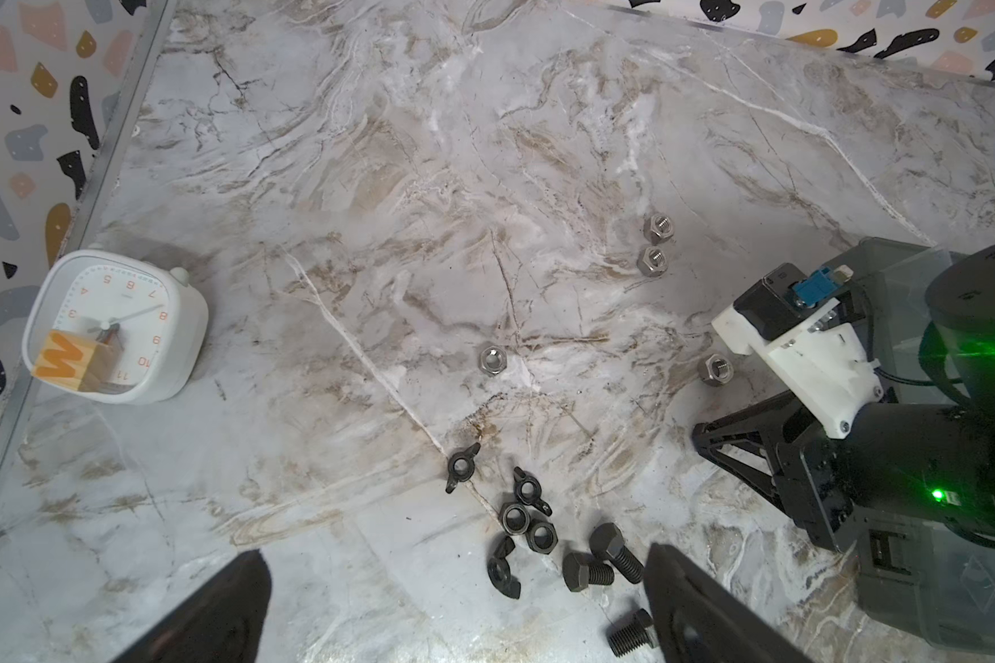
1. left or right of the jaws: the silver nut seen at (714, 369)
right
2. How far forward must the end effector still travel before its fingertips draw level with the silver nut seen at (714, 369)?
9.2 inches
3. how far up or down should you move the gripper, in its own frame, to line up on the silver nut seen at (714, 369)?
down: 2.9 inches
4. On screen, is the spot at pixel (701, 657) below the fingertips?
yes
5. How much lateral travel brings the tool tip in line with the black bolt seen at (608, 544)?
right: 4.3 inches
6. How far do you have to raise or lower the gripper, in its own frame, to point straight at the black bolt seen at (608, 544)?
down: 5.8 inches
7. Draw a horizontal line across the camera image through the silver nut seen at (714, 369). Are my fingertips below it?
yes
